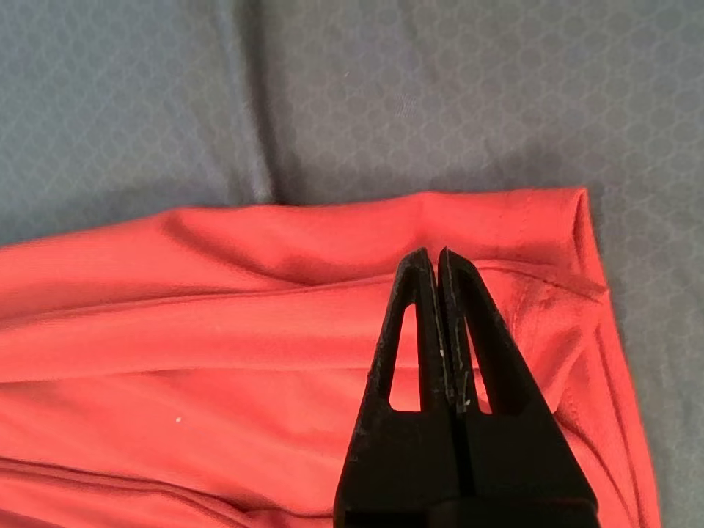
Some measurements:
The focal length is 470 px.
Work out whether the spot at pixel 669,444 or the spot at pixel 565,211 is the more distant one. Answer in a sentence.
Comparing the spot at pixel 669,444 with the spot at pixel 565,211, the object at greater depth is the spot at pixel 669,444.
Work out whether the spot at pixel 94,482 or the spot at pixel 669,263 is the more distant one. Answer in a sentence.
Comparing the spot at pixel 94,482 with the spot at pixel 669,263, the object at greater depth is the spot at pixel 94,482.
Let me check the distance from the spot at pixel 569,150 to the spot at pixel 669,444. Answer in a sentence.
Between the spot at pixel 569,150 and the spot at pixel 669,444, the distance is 116 mm.
